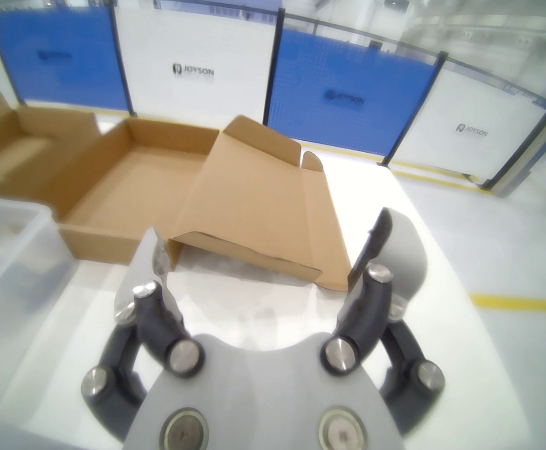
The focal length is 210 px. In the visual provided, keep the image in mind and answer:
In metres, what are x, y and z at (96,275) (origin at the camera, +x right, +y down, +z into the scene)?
(-0.235, 0.068, 0.260)

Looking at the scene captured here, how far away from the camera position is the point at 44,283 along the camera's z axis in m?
0.212

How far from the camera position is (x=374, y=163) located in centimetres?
250.4

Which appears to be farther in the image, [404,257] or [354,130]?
[354,130]

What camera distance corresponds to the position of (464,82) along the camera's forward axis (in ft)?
6.135

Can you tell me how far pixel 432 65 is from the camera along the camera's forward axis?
1787mm

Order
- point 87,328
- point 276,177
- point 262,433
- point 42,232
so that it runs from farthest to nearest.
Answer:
point 276,177 > point 87,328 > point 42,232 > point 262,433

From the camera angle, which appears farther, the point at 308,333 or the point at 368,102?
the point at 368,102

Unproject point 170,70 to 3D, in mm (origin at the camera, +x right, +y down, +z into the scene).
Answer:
(-1012, -1514, 1876)

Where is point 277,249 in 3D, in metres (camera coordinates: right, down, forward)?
(0.004, 0.036, 0.302)

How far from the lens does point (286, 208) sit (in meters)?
0.376

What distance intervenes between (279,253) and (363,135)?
2474mm

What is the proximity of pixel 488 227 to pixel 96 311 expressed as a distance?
120.43 inches

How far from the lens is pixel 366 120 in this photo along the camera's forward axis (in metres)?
2.169

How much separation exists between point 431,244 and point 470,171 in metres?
3.261

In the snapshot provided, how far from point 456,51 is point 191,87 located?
2.577 meters

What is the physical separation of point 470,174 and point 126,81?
14.142 feet

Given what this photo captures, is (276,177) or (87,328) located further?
(276,177)

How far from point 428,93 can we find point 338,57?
1013 mm

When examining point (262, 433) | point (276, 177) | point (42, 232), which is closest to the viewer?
point (262, 433)

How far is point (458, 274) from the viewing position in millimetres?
1543

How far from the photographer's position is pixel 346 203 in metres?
0.456

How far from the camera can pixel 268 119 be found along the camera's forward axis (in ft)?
7.156
